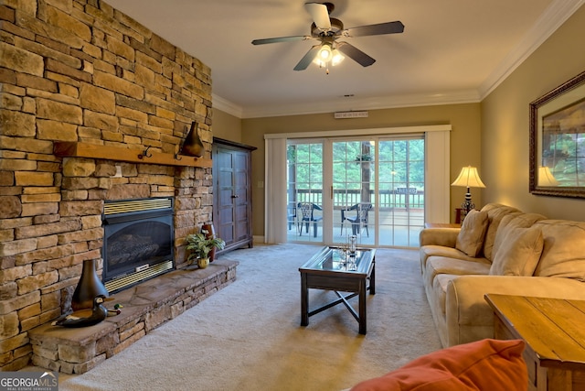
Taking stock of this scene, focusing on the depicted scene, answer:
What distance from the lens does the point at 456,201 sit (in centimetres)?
517

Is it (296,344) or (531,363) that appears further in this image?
(296,344)

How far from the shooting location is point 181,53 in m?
3.48

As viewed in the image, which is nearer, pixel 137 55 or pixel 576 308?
pixel 576 308

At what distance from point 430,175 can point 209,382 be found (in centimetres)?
459

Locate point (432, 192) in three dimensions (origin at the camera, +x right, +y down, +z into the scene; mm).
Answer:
(2351, -46, 5234)

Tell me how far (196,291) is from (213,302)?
20 centimetres

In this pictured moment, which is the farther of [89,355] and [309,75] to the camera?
[309,75]

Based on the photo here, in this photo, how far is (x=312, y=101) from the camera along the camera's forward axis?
5586mm

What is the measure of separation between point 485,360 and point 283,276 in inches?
135

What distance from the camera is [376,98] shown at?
5336mm

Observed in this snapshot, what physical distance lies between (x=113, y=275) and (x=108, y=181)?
82cm

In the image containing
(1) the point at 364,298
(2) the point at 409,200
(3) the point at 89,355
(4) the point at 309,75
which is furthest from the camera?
(2) the point at 409,200

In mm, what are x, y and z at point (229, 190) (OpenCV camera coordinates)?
(-987, -86, 4926)

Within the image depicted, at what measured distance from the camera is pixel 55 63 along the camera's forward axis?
220cm

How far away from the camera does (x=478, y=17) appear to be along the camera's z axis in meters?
2.79

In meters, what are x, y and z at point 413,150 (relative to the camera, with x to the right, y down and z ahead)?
(2.10, -0.78, 5.41)

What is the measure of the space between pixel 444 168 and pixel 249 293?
3773 millimetres

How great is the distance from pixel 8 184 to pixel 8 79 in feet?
2.14

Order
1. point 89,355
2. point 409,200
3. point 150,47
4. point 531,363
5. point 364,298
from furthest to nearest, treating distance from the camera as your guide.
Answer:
point 409,200
point 150,47
point 364,298
point 89,355
point 531,363

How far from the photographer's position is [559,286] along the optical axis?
1.74 metres

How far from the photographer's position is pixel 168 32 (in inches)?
121

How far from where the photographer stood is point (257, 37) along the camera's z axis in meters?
3.15
